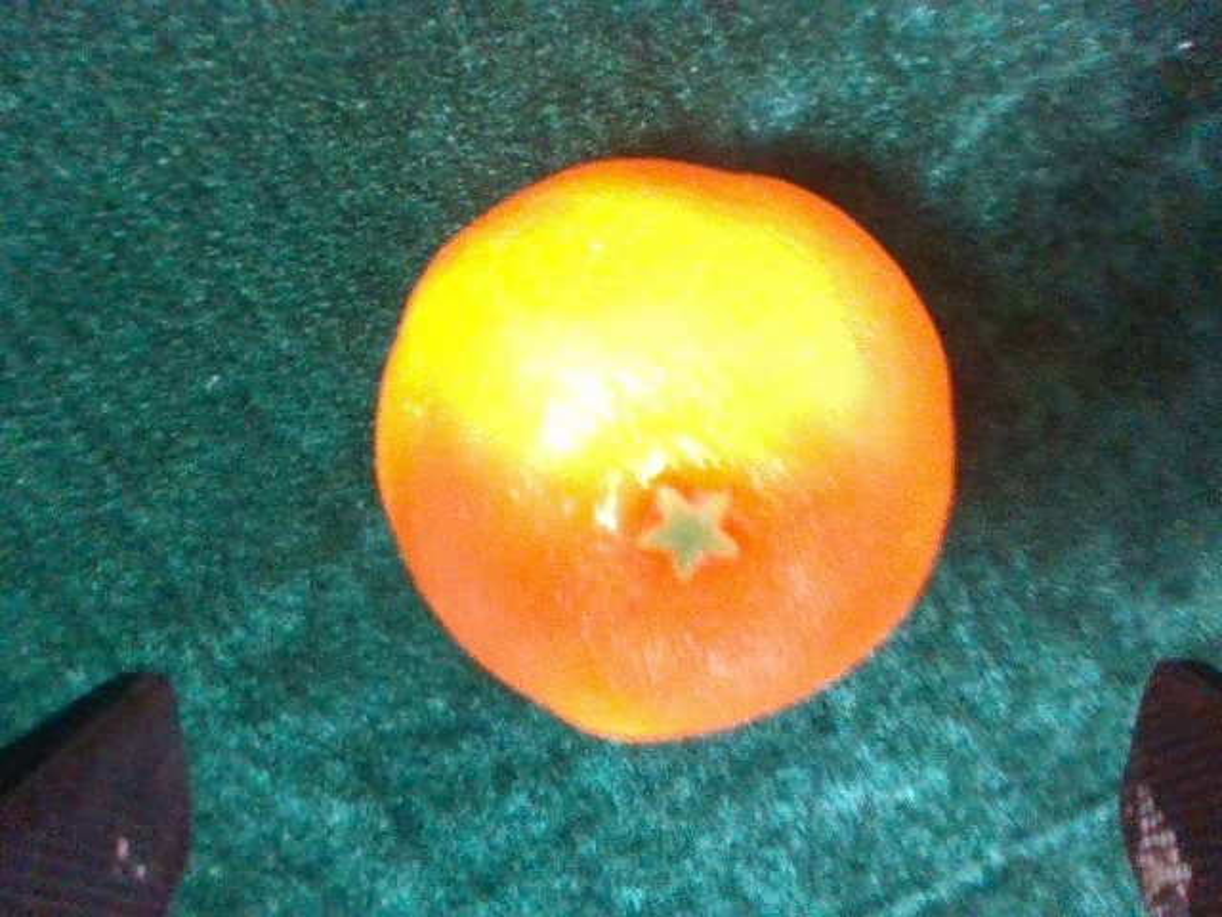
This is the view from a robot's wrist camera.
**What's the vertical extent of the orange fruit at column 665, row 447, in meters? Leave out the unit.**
0.057

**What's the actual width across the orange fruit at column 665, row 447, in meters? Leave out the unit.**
0.073

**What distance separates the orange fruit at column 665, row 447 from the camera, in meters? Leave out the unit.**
0.130

